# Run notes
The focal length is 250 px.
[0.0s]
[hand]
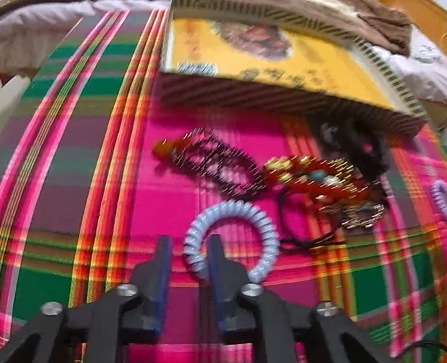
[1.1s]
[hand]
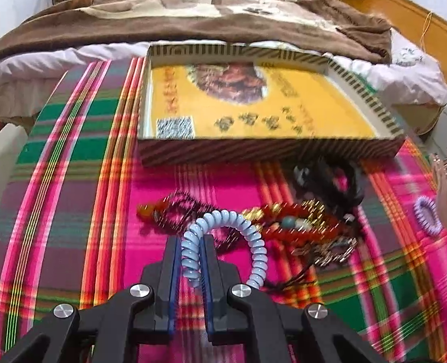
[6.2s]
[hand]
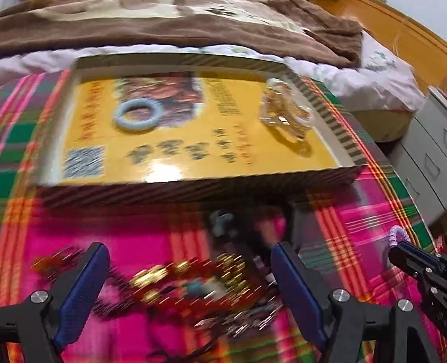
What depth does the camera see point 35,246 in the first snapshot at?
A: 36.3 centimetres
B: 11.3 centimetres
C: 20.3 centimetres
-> B
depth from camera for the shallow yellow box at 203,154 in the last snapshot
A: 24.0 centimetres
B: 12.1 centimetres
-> A
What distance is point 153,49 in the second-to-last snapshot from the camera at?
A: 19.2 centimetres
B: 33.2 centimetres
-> B
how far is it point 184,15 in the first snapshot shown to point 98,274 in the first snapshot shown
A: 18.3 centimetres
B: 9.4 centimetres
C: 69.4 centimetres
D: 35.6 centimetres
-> D
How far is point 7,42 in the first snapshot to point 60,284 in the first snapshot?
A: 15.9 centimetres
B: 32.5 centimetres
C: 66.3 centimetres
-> C
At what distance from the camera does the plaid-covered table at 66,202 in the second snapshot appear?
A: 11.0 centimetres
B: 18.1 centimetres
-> B
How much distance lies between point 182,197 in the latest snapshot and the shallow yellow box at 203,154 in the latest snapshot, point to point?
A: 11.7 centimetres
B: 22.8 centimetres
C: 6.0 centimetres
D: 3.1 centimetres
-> C
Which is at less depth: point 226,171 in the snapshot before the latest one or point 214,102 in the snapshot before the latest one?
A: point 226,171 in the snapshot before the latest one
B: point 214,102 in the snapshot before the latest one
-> A
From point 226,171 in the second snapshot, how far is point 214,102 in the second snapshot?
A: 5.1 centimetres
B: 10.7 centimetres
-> B
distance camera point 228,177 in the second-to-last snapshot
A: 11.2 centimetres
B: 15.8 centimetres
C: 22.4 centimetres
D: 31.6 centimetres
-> C
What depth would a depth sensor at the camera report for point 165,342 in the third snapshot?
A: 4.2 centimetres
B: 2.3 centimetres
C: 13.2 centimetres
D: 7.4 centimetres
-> C
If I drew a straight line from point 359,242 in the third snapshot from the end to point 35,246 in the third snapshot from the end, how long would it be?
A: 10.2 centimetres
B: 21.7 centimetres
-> B
